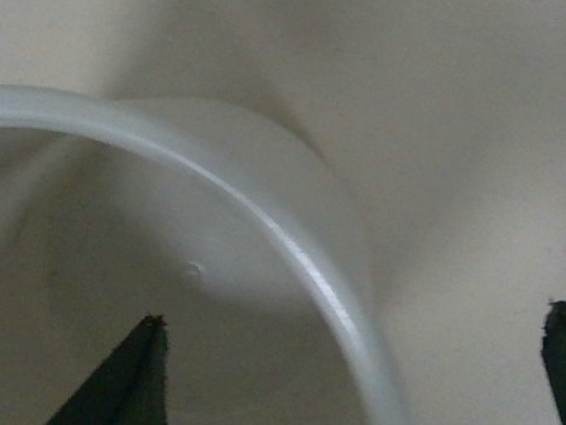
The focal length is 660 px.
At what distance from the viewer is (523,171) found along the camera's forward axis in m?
0.15

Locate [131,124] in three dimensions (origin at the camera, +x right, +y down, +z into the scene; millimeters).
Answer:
(-17, -10, 71)

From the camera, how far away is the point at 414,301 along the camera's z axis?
0.16 m

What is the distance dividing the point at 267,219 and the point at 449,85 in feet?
0.30

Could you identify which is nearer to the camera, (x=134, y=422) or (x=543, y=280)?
(x=134, y=422)

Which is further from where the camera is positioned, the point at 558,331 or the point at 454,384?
the point at 454,384

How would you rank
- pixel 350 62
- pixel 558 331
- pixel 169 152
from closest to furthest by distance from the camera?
pixel 169 152, pixel 558 331, pixel 350 62

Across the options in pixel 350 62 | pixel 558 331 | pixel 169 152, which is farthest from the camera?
pixel 350 62

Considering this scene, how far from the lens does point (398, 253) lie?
0.16 m

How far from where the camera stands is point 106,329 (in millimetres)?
162

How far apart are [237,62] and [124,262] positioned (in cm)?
5.5

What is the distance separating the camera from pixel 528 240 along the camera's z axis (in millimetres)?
154

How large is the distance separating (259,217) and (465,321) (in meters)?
0.10

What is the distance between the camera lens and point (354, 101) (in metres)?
0.15

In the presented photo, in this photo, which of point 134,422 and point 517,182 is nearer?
point 134,422

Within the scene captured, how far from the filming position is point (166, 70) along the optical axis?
0.15 meters

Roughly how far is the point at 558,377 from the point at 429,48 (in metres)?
0.08

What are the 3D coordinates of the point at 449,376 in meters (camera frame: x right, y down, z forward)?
(0.040, 0.040, 0.162)

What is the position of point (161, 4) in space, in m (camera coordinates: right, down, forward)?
(-0.028, -0.049, 0.151)

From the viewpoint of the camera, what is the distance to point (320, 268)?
0.242 ft

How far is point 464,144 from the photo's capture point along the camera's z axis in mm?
151

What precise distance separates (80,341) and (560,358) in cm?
11.0
